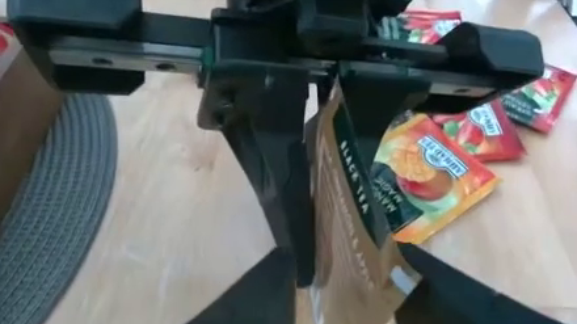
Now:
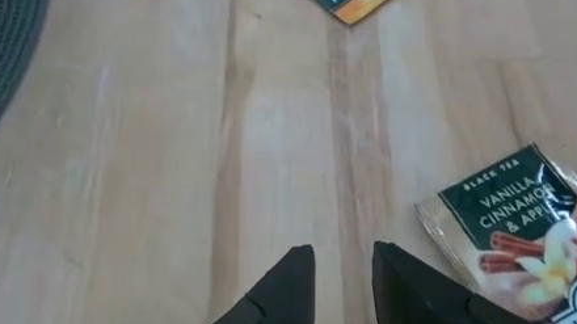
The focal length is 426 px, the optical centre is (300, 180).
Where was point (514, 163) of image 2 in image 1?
out of view
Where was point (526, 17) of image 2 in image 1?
[567, 264]
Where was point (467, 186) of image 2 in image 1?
out of view
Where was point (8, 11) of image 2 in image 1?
[74, 186]
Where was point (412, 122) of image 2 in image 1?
out of view
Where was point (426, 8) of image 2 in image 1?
[476, 242]
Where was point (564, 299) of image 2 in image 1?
out of view
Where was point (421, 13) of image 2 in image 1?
[472, 247]
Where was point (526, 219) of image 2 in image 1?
out of view
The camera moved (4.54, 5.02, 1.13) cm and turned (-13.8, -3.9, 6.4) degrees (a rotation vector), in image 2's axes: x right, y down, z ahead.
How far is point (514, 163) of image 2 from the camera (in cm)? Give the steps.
Same point in image 1: out of view, so can't triangulate
Depth ≈ 15.7 cm
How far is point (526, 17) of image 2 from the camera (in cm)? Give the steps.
Same point in image 1: (567, 264)
Lens distortion: small
Without the rotation = (567, 264) rotated by (13.8, 3.9, -6.4) degrees = (609, 129)
Disparity in y = 129 - 17 = 112 px
Pixels from centre = 129 - 180 = -51 px
Depth = (focal length * move down - pixels from centre * move ahead) / disparity = (426 * 5.02 - (-51) * 1.13) / 112 = (2138.52 - (-57.63)) / 112 = 2196.15 / 112 = 19.6 cm
